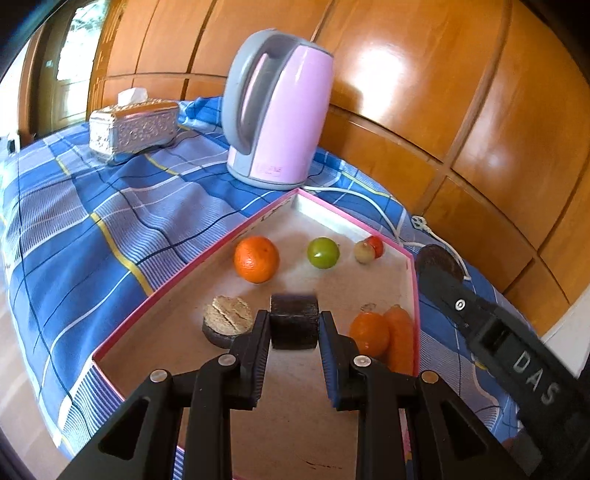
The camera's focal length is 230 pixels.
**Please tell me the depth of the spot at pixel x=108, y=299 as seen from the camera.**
roughly 12.6 cm

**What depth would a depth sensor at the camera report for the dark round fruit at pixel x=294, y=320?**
roughly 11.4 cm

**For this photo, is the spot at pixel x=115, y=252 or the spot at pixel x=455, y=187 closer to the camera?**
the spot at pixel x=115, y=252

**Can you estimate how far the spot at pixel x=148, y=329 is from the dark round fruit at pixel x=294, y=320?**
roughly 9.3 cm

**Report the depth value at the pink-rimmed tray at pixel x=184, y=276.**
roughly 14.2 cm

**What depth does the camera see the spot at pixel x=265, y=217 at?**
roughly 24.0 cm

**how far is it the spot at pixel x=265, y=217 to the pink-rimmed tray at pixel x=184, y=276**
roughly 12.1 cm

